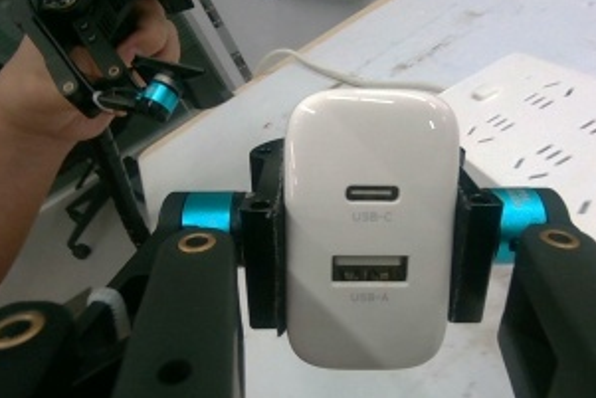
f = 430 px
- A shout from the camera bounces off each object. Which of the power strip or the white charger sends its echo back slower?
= the power strip
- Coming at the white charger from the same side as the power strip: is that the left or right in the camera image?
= right
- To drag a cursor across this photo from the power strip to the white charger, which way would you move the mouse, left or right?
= left
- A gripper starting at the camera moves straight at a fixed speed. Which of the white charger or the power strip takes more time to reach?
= the power strip
